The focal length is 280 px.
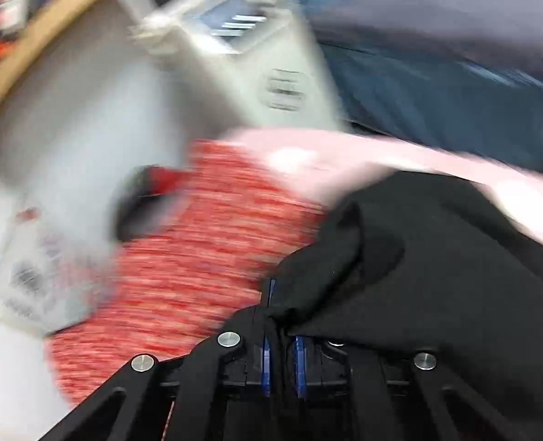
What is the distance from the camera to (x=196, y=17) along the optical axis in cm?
65.7

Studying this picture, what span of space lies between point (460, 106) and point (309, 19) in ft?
2.537

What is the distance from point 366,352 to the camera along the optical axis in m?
0.072

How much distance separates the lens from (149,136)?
1142 mm

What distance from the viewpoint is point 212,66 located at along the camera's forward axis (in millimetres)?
730

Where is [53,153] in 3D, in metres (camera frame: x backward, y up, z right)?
(-0.918, 0.273, -0.939)

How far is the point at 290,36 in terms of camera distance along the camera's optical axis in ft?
2.532

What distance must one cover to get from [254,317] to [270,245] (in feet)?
0.716

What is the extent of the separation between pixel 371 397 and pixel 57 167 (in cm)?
133.6

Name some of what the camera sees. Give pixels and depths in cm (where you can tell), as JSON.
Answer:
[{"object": "black garment", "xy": [445, 268]}, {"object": "red patterned garment", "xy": [192, 260], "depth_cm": 33.4}, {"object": "dark blue covered bed", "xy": [490, 76], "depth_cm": 56.7}]

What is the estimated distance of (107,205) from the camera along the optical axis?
1.170 metres

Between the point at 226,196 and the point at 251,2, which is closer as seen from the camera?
the point at 226,196

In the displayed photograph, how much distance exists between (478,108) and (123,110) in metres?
1.368

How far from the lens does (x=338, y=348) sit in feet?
0.248

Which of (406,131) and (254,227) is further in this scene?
(406,131)

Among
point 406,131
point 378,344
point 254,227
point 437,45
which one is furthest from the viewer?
point 406,131

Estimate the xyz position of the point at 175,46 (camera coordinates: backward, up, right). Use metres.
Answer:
(-0.727, 0.544, -0.309)

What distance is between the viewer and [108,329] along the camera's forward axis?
0.980ft
